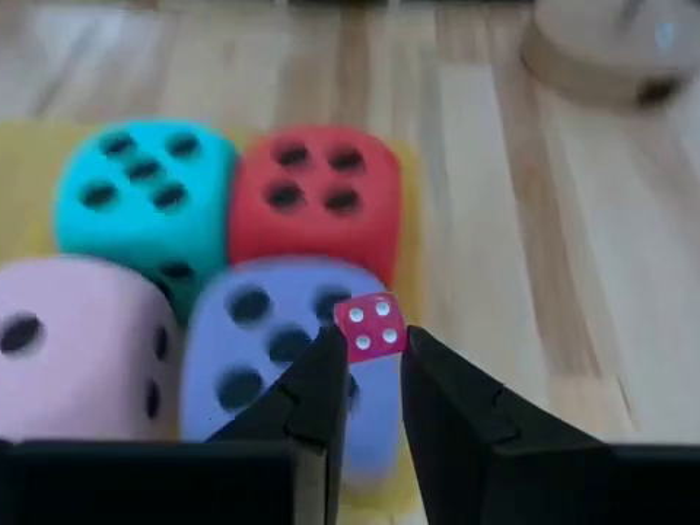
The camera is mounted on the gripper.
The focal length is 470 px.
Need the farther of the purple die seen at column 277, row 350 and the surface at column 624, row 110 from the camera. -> the surface at column 624, row 110
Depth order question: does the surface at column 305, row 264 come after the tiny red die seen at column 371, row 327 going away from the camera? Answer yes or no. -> yes
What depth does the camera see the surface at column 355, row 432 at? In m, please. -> 0.160 m
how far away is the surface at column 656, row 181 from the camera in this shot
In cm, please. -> 33.7 cm
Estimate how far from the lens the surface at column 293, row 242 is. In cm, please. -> 20.3 cm
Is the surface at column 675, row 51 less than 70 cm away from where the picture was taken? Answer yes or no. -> yes
